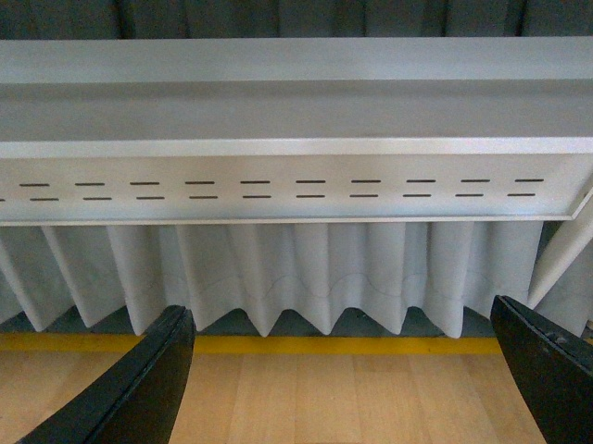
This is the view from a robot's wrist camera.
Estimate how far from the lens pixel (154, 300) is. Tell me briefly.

The depth is 29.7 in.

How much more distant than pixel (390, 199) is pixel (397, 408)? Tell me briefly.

Looks like 3.8 in.

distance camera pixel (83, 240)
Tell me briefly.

Depth: 27.8 in.

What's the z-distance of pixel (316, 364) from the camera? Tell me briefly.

Pixel (316, 364) sits about 30.3 in away.

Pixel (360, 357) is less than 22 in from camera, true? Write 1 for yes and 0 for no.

0

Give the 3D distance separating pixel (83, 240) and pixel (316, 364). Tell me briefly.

I'd say 20.7 in.

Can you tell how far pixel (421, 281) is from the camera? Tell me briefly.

I'd say 29.7 in.

